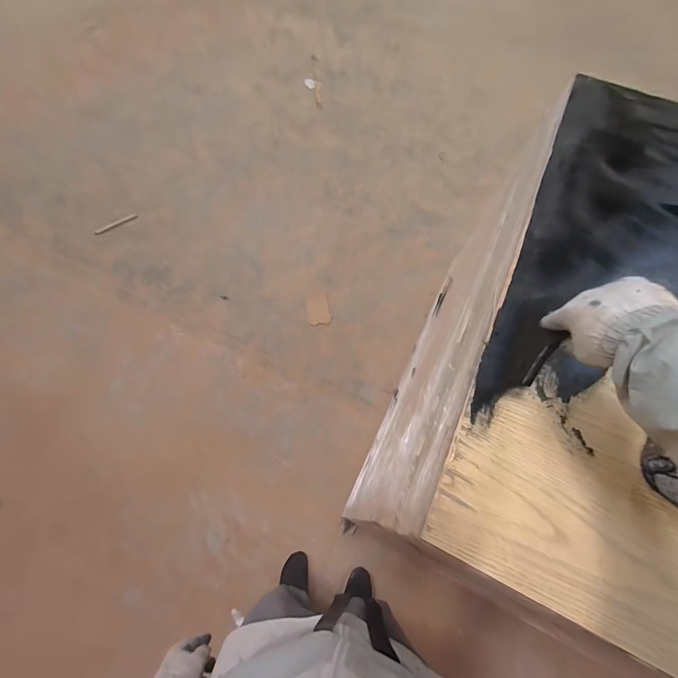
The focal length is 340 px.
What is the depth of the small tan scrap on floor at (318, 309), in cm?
168.2
